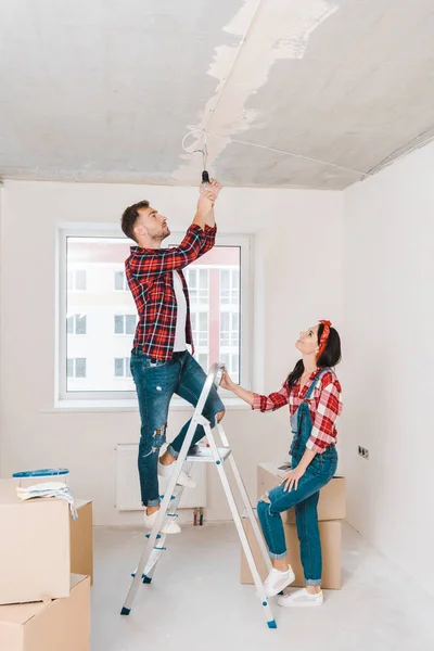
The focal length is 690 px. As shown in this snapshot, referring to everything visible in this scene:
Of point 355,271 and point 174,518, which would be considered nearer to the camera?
point 174,518

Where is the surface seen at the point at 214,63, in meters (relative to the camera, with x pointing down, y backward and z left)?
(-0.90, -2.37, 0.01)

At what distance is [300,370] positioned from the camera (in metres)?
3.35

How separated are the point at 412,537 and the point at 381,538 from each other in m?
0.42

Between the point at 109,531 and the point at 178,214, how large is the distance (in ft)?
6.74

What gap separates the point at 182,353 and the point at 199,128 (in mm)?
1045

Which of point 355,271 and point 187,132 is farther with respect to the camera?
point 355,271

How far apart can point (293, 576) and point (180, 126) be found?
2.13 m

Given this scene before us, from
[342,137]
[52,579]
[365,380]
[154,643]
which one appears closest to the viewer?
[52,579]

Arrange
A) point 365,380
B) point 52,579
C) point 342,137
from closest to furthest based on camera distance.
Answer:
point 52,579
point 342,137
point 365,380

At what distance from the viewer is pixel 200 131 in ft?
10.7

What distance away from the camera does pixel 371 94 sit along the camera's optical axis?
270 centimetres

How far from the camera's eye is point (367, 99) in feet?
9.05

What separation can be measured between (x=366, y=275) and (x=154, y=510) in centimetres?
193

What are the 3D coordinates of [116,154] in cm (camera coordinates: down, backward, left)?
(-91, -367, 54)

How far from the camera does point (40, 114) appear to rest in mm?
2980

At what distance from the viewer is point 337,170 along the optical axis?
3996mm

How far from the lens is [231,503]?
2.91m

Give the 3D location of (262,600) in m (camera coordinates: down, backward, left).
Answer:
(1.18, -2.95, -0.19)

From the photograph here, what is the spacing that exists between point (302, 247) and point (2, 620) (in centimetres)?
305

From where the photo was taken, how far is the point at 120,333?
4.66 meters

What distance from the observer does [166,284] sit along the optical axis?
3133 millimetres

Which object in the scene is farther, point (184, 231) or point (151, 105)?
point (184, 231)
